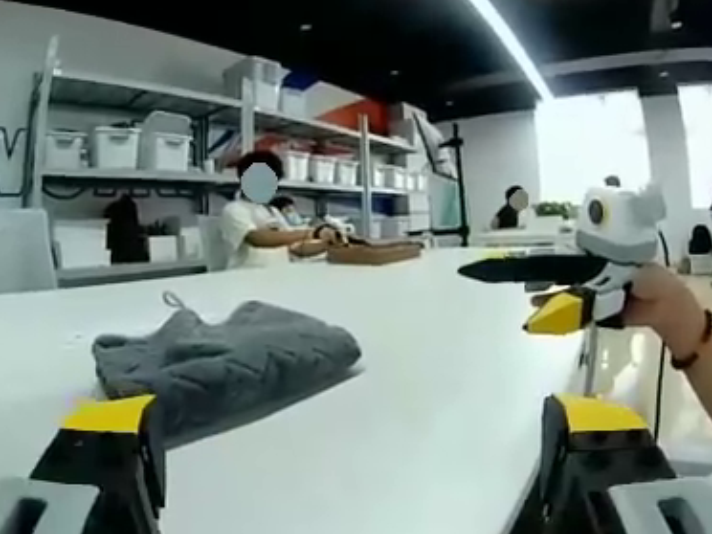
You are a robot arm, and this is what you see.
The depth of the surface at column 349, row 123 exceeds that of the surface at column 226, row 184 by 1.7 m.
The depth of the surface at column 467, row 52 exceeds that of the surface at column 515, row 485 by 3.8 m.
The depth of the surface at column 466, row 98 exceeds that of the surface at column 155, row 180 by 2.9 m.
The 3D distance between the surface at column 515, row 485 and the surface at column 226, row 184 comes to 2.9 m.
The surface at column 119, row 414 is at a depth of 0.1 m.
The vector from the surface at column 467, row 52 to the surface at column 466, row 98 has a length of 1.3 m.
